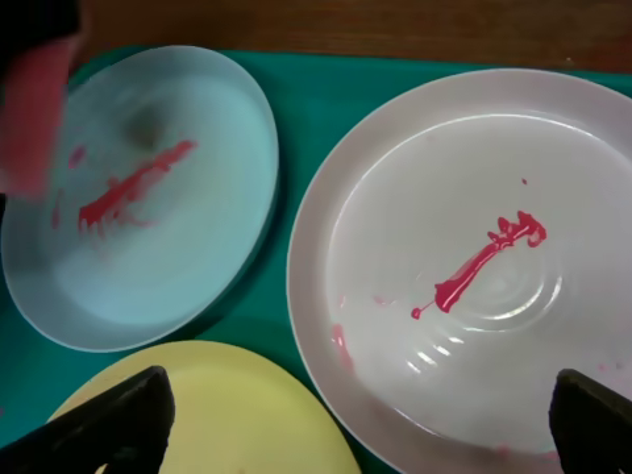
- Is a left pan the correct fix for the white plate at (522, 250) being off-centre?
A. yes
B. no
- B. no
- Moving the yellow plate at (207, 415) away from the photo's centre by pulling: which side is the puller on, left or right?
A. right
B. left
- B. left
